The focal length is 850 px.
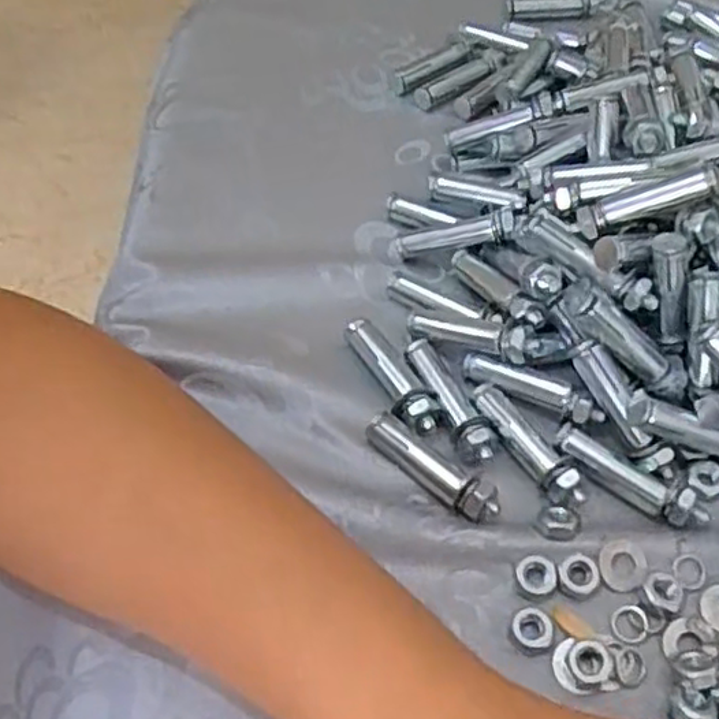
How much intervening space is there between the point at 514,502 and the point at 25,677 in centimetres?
16.7

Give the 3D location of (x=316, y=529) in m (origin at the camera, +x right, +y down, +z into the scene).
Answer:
(-0.011, 0.046, 0.232)

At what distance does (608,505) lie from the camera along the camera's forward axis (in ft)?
0.974

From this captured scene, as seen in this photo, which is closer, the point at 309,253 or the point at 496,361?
the point at 496,361

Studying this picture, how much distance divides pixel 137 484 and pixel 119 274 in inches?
5.85

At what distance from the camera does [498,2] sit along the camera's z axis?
1.527ft

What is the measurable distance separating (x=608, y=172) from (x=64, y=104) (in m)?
1.386

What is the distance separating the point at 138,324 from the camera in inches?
13.52

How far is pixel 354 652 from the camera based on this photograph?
20.2 cm

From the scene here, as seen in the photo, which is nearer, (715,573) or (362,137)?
(715,573)

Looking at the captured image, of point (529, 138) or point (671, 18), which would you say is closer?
point (529, 138)

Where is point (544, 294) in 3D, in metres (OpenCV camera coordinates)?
(0.070, -0.025, 0.317)

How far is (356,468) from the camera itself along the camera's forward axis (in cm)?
30.7

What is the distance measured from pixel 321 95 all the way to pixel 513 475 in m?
0.232

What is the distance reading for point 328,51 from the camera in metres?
0.453

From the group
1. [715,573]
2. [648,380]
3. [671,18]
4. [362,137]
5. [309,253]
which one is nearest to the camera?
[715,573]

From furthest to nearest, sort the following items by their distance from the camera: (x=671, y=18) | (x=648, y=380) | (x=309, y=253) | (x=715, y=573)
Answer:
1. (x=671, y=18)
2. (x=309, y=253)
3. (x=648, y=380)
4. (x=715, y=573)

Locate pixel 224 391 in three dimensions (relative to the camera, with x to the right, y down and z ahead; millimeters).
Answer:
(-50, 12, 321)

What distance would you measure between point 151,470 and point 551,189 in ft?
0.637

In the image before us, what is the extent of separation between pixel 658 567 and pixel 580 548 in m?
0.027

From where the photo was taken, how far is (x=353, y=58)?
0.447 metres

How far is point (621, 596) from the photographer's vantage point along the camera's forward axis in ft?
0.912

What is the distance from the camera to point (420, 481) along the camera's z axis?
0.985ft
